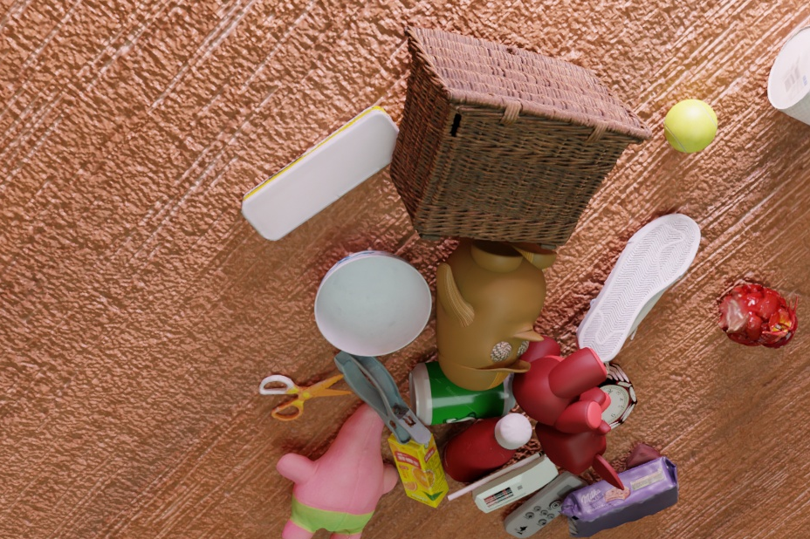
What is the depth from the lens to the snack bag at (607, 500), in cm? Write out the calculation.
Edges: (561, 513), (676, 467)
Real size parallel to the image plane ≈ 20.5 cm
Apparent size = sqrt((676 - 561)^2 + (513 - 467)^2) = 124 px
Focal length ≈ 800 px
Depth = focal length * real size / apparent size = 800 * 20.5 / 124 = 132.3 cm
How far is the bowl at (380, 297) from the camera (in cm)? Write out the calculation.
Edges: (314, 303), (431, 303)
Real size parallel to the image plane ≈ 14.9 cm
Apparent size = 431 - 314 = 117 px
Depth = focal length * real size / apparent size = 800 * 14.9 / 117 = 101.9 cm
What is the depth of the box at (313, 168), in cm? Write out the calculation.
Edges: (250, 225), (395, 123)
Real size parallel to the image plane ≈ 20.9 cm
Apparent size = sqrt((395 - 250)^2 + (225 - 123)^2) = 177 px
Depth = focal length * real size / apparent size = 800 * 20.9 / 177 = 94.5 cm
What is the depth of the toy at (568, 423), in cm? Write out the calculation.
Edges: (532, 344), (623, 489)
Real size parallel to the image plane ≈ 23.2 cm
Apparent size = sqrt((623 - 532)^2 + (489 - 344)^2) = 171 px
Depth = focal length * real size / apparent size = 800 * 23.2 / 171 = 108.5 cm
